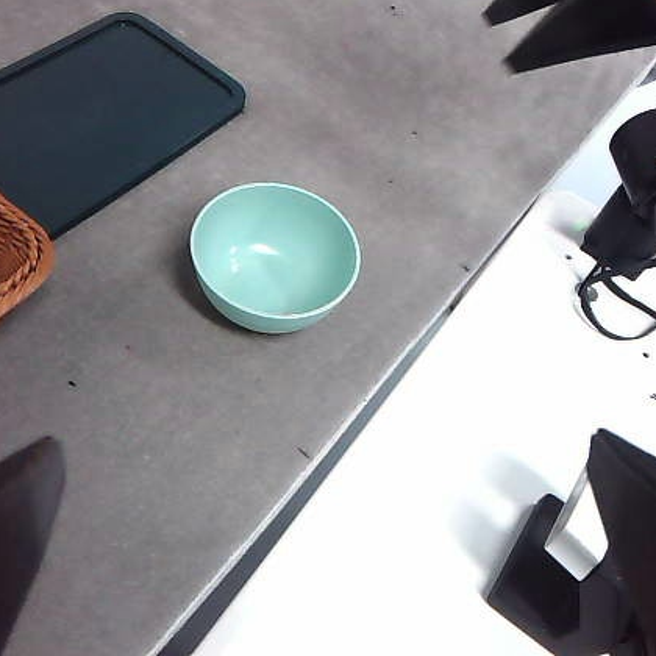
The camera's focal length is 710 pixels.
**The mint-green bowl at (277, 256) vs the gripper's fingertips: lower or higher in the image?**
The mint-green bowl at (277, 256) is higher in the image.

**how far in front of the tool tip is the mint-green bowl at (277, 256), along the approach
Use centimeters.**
Roughly 41.1 centimeters ahead of the tips.

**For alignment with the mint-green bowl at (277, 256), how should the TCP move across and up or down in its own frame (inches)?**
The sideways and vertical offset from the gripper's axis to the mint-green bowl at (277, 256) is 1.6 inches left and 4.0 inches down.

